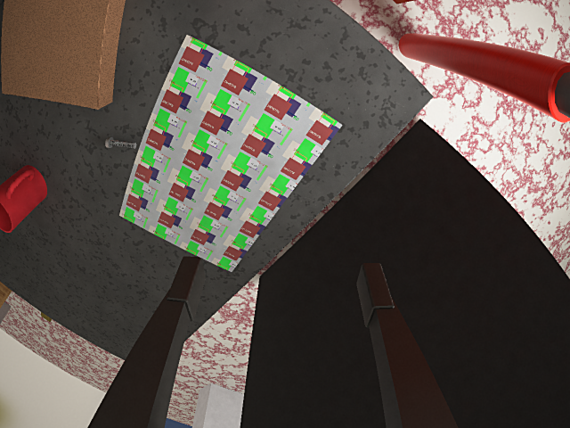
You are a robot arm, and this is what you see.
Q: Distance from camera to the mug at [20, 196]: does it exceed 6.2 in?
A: Yes.
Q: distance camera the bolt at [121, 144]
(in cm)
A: 34.3 cm.
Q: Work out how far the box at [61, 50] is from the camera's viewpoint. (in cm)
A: 24.3 cm.
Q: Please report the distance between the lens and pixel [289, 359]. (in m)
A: 0.862 m.
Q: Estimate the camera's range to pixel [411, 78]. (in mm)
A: 295 mm.
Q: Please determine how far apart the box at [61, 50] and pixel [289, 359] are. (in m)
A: 0.949 m.
